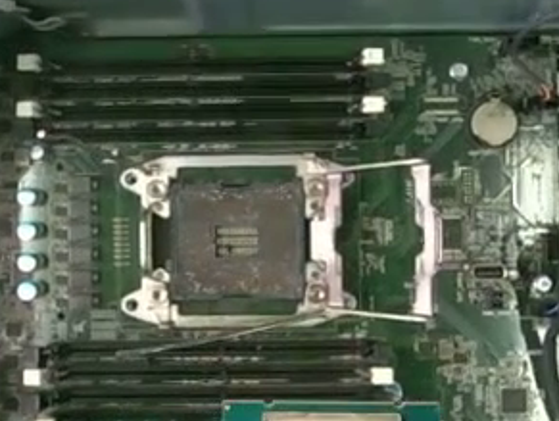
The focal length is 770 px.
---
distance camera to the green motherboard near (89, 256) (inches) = 13
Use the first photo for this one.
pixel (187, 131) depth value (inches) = 13
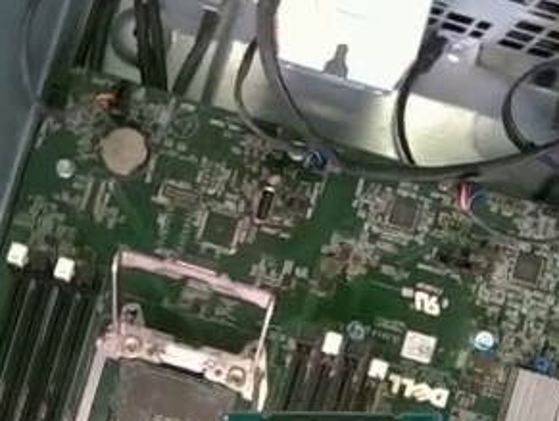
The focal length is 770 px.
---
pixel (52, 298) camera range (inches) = 13
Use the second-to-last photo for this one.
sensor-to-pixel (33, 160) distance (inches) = 13
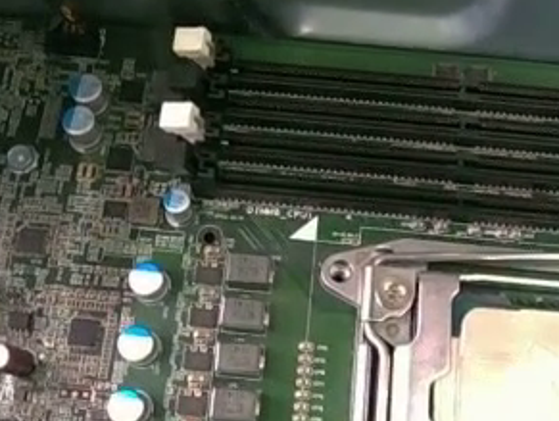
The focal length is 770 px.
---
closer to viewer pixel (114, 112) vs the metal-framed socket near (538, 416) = metal-framed socket near (538, 416)
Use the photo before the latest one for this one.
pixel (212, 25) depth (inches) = 14
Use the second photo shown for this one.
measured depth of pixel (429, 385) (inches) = 13
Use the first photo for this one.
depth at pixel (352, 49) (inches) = 13
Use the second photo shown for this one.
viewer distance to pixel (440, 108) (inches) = 14
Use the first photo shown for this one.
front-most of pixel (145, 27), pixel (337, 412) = pixel (337, 412)
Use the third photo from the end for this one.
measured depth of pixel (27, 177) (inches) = 13
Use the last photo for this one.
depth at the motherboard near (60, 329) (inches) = 7
